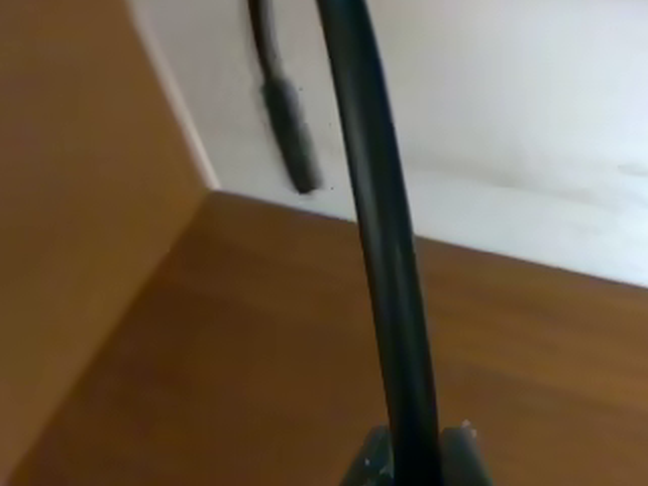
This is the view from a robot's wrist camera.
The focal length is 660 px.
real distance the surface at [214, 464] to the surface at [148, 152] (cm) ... 35.8
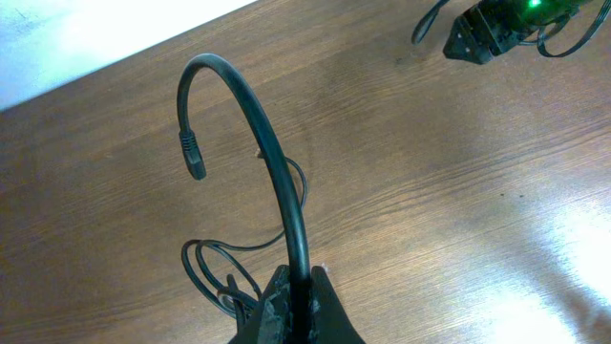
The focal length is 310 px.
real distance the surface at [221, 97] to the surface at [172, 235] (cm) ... 23.6
